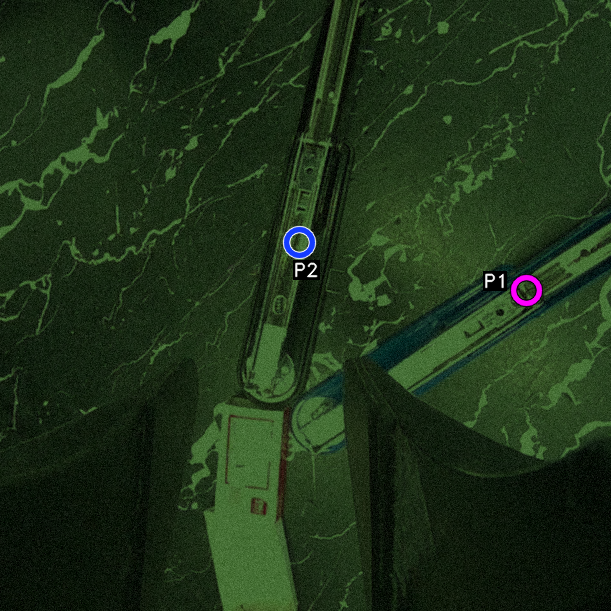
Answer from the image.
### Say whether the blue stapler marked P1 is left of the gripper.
No

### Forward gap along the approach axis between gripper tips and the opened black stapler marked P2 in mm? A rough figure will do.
113

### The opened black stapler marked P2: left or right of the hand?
right

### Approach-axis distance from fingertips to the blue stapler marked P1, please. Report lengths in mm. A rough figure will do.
79

